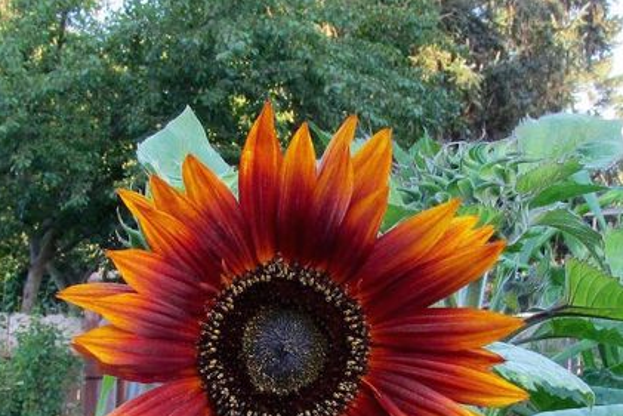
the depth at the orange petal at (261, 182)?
It's roughly 0.495 m from the lens.
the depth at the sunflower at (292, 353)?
It's roughly 0.534 m from the lens.
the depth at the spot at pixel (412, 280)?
It's roughly 0.500 m from the lens.
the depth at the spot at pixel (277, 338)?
It's roughly 0.532 m from the lens.
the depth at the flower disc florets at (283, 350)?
It's roughly 0.532 m from the lens.
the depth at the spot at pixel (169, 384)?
It's roughly 0.507 m from the lens.
